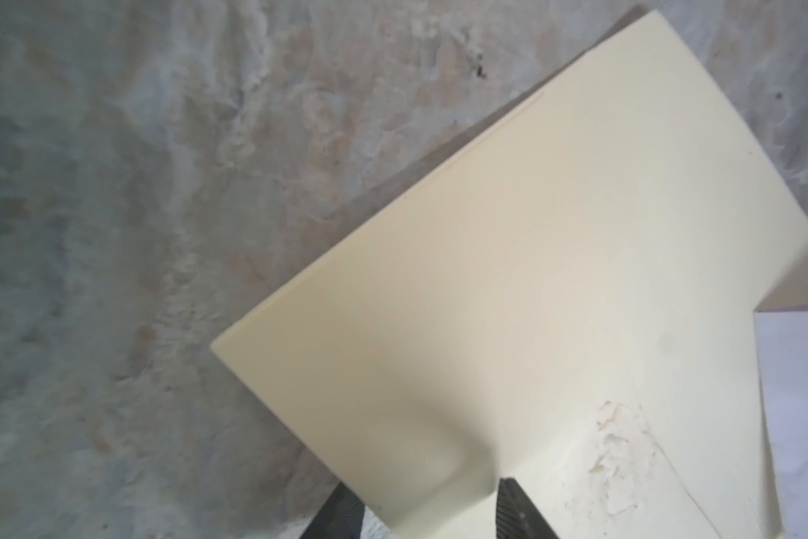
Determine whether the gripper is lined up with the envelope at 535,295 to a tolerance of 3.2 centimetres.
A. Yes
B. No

B. No

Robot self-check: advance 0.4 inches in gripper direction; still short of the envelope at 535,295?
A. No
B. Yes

B. Yes

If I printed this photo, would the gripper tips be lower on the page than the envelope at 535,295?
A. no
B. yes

B. yes

